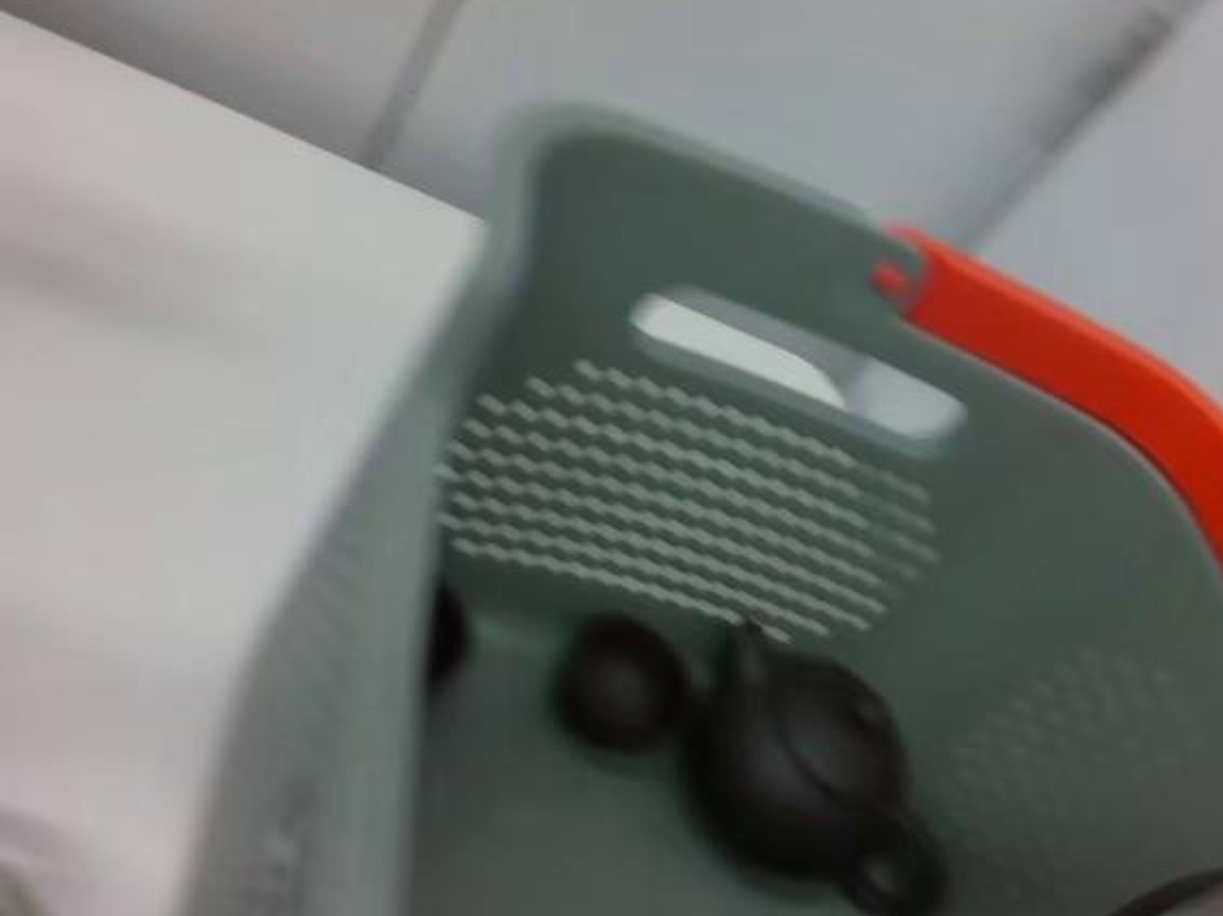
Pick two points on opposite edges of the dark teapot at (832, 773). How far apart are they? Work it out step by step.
True span ≈ 6.5 cm
Opposite edges: (789, 873), (870, 687)
Apparent span = √((870 - 789)² + (873 - 687)²) = 203 px
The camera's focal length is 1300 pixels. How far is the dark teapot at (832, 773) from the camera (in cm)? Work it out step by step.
Depth = focal length × true span / apparent span = 1300 × 6.5 / 203 = 41.6 cm
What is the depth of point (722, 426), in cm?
39.9
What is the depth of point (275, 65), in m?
0.559
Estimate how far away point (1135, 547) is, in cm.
40.5
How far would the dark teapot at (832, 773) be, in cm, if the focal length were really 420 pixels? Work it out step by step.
Depth = focal length × true span / apparent span = 420 × 6.5 / 203 = 13.4 cm
